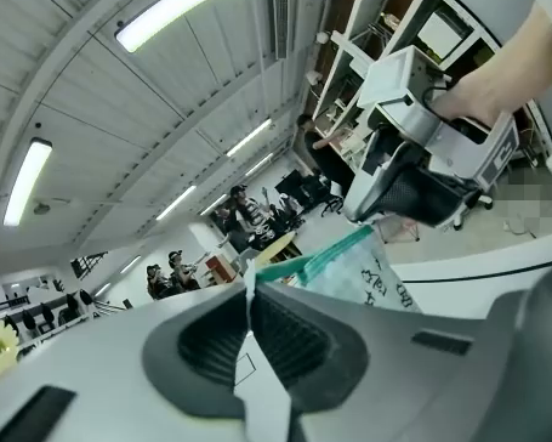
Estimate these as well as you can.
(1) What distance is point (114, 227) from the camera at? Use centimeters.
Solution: 315
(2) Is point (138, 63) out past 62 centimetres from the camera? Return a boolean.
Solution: true
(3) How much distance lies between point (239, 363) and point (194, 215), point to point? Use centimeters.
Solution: 518
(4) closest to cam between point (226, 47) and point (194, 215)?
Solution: point (226, 47)
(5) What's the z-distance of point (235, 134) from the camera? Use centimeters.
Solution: 380
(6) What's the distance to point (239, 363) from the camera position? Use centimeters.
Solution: 46
